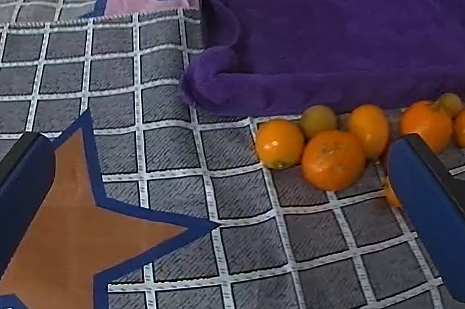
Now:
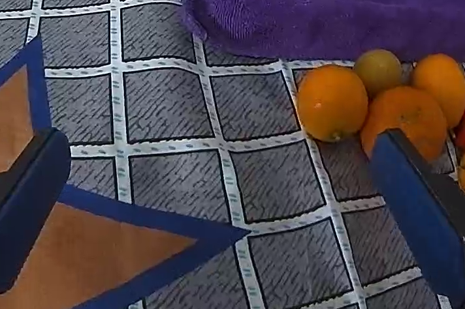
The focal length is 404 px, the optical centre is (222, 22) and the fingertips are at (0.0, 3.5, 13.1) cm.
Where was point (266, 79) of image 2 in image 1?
[238, 131]
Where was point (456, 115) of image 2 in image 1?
[377, 148]
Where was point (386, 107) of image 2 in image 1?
[314, 145]
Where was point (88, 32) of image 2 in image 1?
[120, 105]
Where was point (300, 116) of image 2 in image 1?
[259, 153]
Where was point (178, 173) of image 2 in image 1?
[177, 189]
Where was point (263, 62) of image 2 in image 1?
[237, 119]
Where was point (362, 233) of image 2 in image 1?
[299, 228]
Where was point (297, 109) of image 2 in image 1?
[257, 149]
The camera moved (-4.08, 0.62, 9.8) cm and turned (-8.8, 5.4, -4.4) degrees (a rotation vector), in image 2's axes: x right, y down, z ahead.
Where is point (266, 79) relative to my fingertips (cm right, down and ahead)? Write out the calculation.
Same point in image 1: (238, 131)
Lens distortion: small
With the camera's turn undone = (238, 131) rotated by (8.8, -5.4, 4.4) degrees = (194, 66)
Parallax in x = 194 - 266 = -72 px
Pixels from centre = 194 - 222 = -28 px
Depth = (focal length · move right - pixels from centre · move ahead) / parallax = (404 · (-4.08) - (-28) · 9.8) / (-72) = (-1648.32 - (-274.4)) / (-72) = -1373.92 / (-72) = 19.1 cm
Right of the camera = (x - centre x) · depth / focal length = (266 - 222) · 19.1 / 404 = 2.1 cm
Down from the camera = (y - centre y) · depth / focal length = (79 - 22) · 19.1 / 404 = 2.7 cm
From the fingertips = (right, down, depth) - fingertips = (2.1, 2.7, 19.1) - (0.0, 3.5, 13.1) = (2.1, -0.8, 6.0) cm
Between the fingers? no
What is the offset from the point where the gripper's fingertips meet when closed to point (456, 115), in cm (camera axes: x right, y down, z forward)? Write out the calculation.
Same point in image 1: (377, 148)
Lens distortion: too large to triangulate
Depth ≈ 17.3 cm
Right of the camera ≈ 11.7 cm
Down from the camera ≈ 4.6 cm
From the fingertips = (right, down, depth) - fingertips = (11.7, 4.6, 17.3) - (0.0, 3.5, 13.1) = (11.7, 1.1, 4.2) cm
Between the fingers? no
